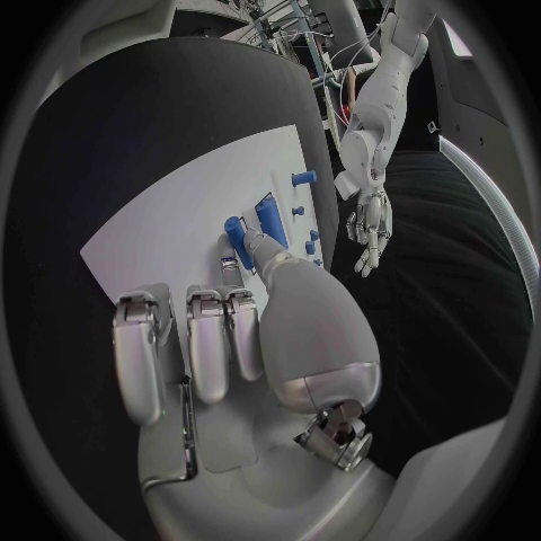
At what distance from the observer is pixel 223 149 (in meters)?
0.16

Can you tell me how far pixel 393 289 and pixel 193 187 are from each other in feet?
3.06

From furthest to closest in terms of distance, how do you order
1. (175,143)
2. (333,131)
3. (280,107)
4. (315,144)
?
(333,131), (315,144), (280,107), (175,143)

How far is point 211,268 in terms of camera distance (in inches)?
6.27

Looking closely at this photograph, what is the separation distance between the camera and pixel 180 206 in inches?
5.04

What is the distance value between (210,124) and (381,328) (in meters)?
0.84

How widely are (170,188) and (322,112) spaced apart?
6.081ft

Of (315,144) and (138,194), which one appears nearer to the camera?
(138,194)

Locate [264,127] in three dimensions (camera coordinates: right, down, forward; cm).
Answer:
(-0.4, -19.8, 22.1)

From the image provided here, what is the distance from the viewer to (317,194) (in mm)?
434

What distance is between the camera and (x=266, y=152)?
0.729 ft

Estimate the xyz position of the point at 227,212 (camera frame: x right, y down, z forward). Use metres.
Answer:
(-0.047, -0.054, 0.172)

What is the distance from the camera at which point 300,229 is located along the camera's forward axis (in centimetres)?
32.4

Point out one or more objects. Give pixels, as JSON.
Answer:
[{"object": "small blue peg", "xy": [234, 239]}]

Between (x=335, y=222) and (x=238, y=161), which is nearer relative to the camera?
(x=238, y=161)

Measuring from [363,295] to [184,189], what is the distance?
86.9 centimetres

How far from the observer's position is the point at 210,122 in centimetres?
14.3

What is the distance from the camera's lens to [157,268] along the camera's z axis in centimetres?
11.3
